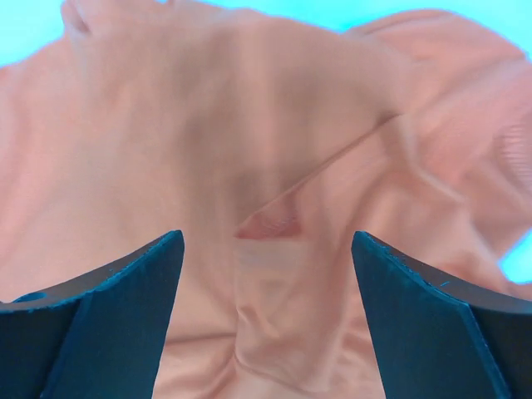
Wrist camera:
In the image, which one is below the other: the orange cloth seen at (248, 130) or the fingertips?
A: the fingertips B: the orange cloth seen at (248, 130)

A

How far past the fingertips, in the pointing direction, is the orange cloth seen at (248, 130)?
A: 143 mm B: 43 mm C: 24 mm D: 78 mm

D

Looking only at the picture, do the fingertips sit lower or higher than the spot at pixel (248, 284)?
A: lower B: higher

B

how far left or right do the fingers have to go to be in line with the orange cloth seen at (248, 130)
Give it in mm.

12 mm to the left

